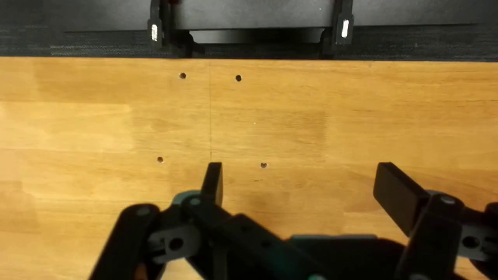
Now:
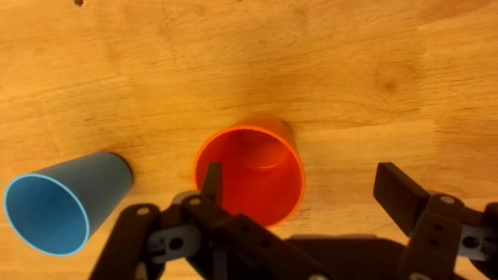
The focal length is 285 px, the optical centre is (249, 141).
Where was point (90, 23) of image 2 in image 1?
[167, 172]
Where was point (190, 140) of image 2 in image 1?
hidden
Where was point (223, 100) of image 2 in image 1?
hidden
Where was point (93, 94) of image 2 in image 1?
hidden
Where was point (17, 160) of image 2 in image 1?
[90, 237]
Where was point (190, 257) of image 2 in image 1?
on the gripper
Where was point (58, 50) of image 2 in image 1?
[142, 181]
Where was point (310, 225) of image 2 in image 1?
out of view
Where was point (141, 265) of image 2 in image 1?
on the gripper
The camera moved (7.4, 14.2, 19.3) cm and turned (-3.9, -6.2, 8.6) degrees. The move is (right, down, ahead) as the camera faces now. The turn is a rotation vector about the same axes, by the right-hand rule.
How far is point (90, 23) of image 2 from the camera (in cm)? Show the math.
Same point in image 1: (167, 172)
Lens distortion: small
Without the rotation = (167, 172) rotated by (3.9, 6.2, -8.6) degrees = (204, 161)
Disparity in y = 161 - 23 = 138 px
Pixels from centre = 161 - 141 = 20 px
Depth = (focal length × move down - pixels from centre × move ahead) / disparity = (285 × 14.2 - 20 × 19.3) / 138 = (4047 - 386) / 138 = 3661 / 138 = 26.5 cm
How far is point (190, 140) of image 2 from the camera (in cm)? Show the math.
Same point in image 1: hidden, so can't triangulate
Estimated depth ≈ 28.2 cm
